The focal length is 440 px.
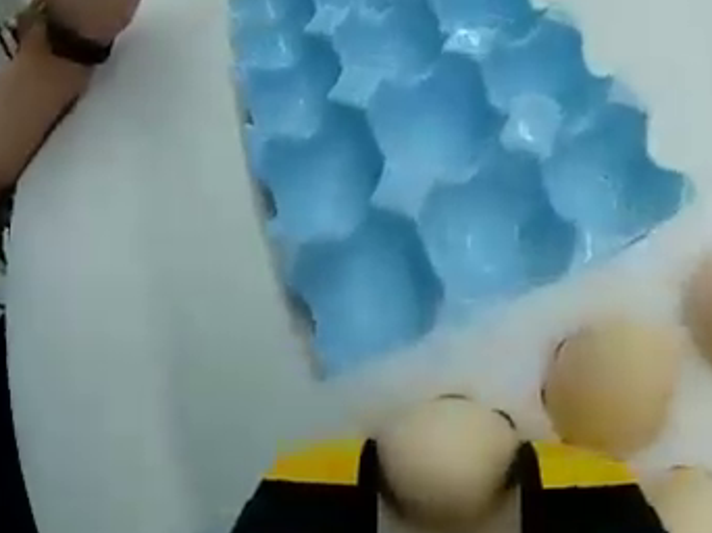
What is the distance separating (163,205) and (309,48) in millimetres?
110

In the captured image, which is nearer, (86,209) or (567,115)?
(567,115)

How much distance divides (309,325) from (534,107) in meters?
0.122

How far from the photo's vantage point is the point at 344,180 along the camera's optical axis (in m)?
0.165

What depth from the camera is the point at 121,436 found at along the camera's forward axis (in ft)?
0.609

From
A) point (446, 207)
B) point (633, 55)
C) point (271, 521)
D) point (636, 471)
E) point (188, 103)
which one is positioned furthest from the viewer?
point (188, 103)

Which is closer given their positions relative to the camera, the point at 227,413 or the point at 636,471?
the point at 636,471

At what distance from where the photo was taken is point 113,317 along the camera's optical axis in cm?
20.7

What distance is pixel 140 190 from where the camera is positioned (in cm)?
22.9

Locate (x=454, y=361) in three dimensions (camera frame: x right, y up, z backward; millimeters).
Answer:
(28, -28, -123)

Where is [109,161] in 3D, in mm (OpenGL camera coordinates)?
(-164, 63, -249)

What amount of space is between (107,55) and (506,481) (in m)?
0.389

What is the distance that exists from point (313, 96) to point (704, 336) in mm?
174

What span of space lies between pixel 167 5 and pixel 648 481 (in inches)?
16.76

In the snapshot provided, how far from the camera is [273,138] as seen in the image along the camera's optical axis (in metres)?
0.168

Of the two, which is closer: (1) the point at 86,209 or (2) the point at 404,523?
(2) the point at 404,523

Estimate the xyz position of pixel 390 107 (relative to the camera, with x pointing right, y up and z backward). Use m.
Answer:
(0.012, 0.060, -0.158)

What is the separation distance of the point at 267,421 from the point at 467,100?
148mm

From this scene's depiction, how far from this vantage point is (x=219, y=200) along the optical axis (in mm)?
207

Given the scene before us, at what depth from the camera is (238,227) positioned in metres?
0.198

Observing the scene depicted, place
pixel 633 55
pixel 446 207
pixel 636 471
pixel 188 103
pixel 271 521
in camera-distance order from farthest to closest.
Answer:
pixel 188 103 → pixel 633 55 → pixel 446 207 → pixel 636 471 → pixel 271 521

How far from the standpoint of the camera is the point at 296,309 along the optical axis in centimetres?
17.7

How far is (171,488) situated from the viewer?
0.559ft
